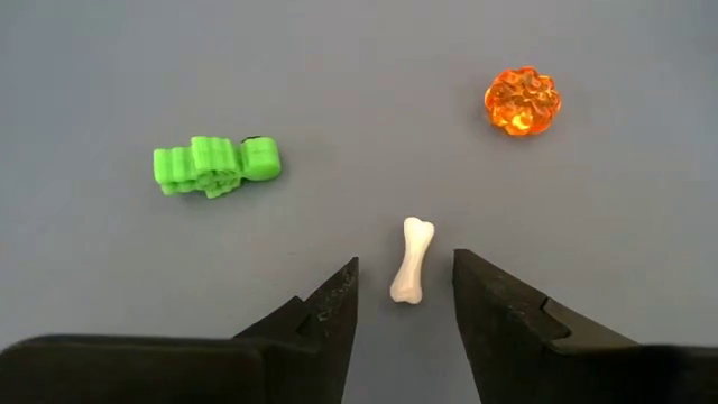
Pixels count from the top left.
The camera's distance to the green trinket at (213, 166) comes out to 99 mm.
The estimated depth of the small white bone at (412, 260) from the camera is 103 mm.
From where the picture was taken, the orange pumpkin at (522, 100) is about 116 mm away.
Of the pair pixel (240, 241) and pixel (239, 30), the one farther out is pixel (239, 30).
